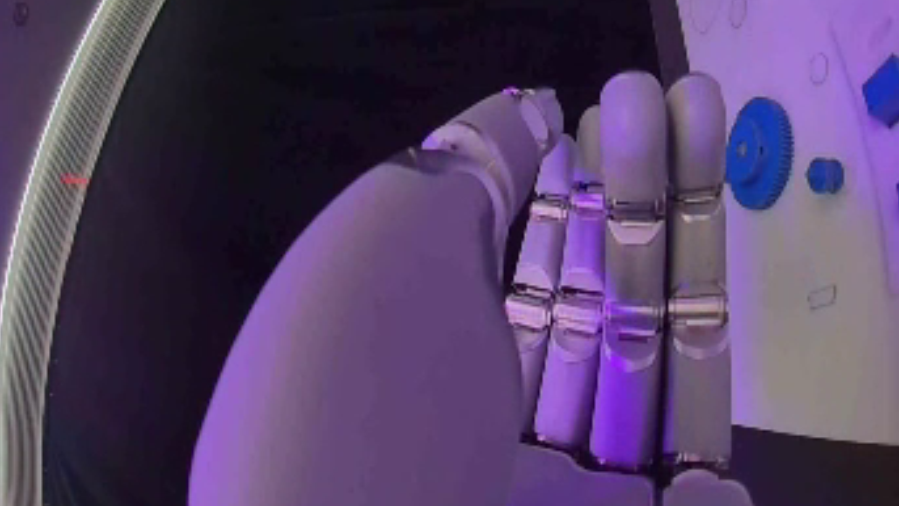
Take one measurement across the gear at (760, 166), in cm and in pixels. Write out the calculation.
True size ≈ 5.8 cm
Edge pixels: (760, 98), (760, 211)
Size in pixels = 211 - 98 = 113 px
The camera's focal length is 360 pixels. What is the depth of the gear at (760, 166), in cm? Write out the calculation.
Depth = focal length · true size / size in pixels = 360 · 5.8 / 113 = 18.5 cm
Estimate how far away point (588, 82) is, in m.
0.730
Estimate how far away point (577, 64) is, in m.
0.739
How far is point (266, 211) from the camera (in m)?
0.751
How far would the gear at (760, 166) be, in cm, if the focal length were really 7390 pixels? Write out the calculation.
Depth = focal length · true size / size in pixels = 7390 · 5.8 / 113 = 379.3 cm
